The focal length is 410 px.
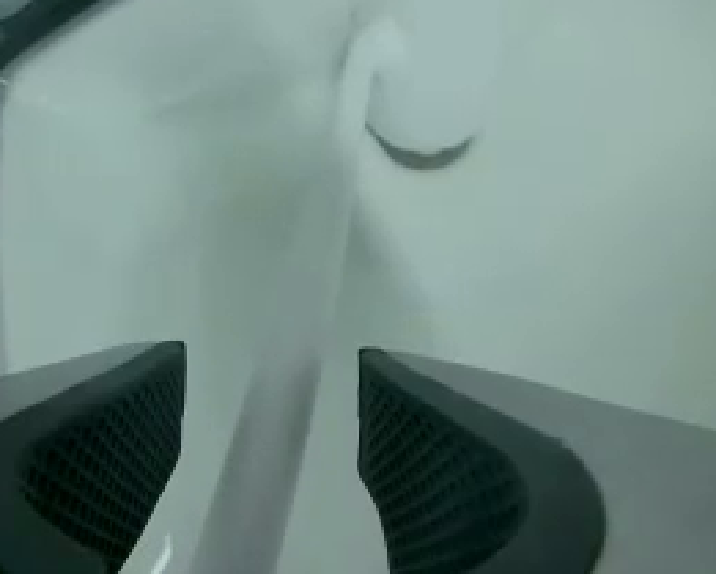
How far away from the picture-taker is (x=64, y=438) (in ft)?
0.21

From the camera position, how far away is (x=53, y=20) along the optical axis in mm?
176

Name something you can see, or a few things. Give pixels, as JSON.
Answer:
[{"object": "white cleaning brush", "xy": [421, 97]}]

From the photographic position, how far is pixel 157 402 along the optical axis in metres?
0.10

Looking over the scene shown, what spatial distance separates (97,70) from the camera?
21.3 cm

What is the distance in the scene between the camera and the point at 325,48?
263mm

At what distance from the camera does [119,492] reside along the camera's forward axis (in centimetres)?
8.8

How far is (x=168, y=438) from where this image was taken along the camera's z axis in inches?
4.27
